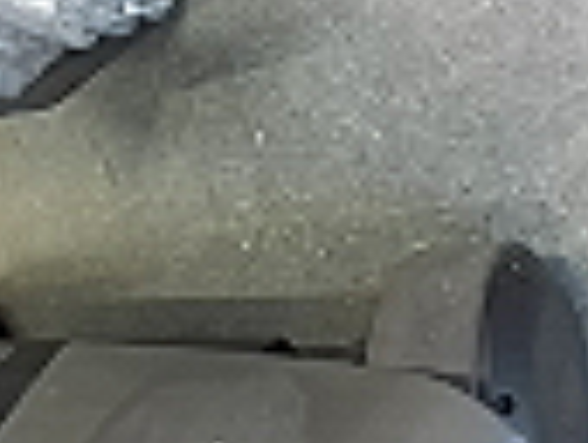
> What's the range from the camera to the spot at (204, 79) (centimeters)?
Approx. 44.4 centimeters.
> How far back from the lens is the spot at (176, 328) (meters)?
Approx. 0.528 meters.
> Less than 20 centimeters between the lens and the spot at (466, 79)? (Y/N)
N.
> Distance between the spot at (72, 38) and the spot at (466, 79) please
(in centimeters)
Approx. 24.6 centimeters.
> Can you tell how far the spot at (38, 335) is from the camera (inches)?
Approx. 25.9 inches.
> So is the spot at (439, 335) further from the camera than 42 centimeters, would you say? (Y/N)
N.
